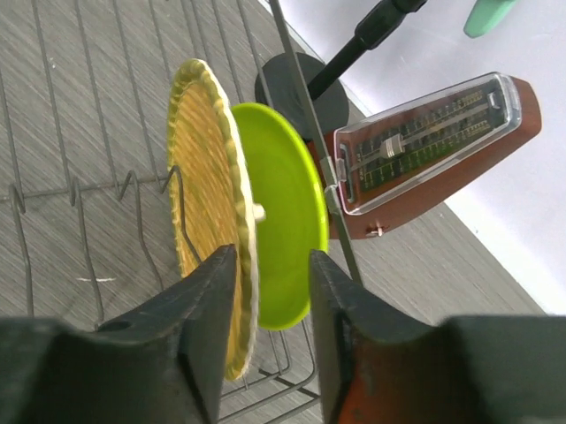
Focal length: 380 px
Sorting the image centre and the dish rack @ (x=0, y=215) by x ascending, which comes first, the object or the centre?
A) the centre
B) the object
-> B
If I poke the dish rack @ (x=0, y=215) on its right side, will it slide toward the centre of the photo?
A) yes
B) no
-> B
